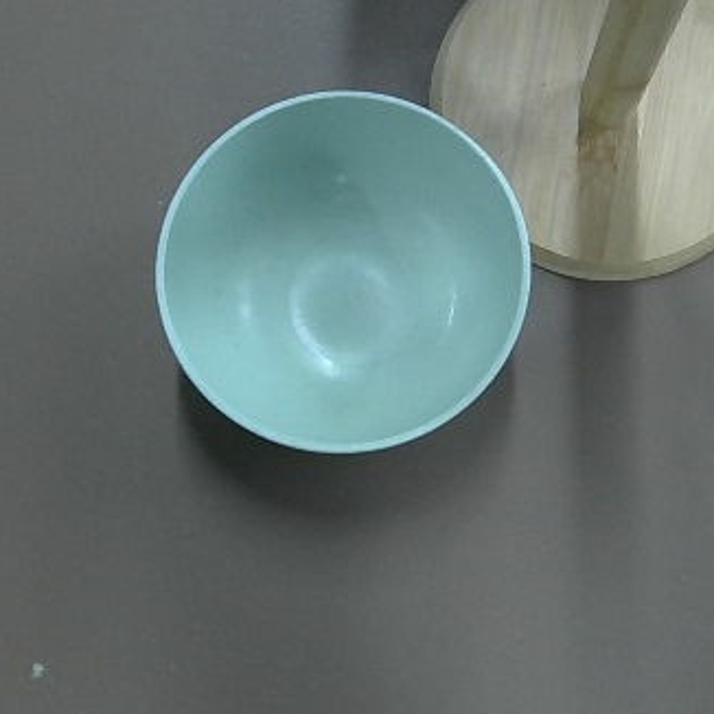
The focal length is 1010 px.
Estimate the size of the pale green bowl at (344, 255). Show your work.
Real size ~ 13.4 cm
Edge pixels: (156, 272), (528, 272)
Apparent size = 528 - 156 = 372 px
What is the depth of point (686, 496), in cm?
41.1
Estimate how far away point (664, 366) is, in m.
0.42
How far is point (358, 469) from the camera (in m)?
0.41
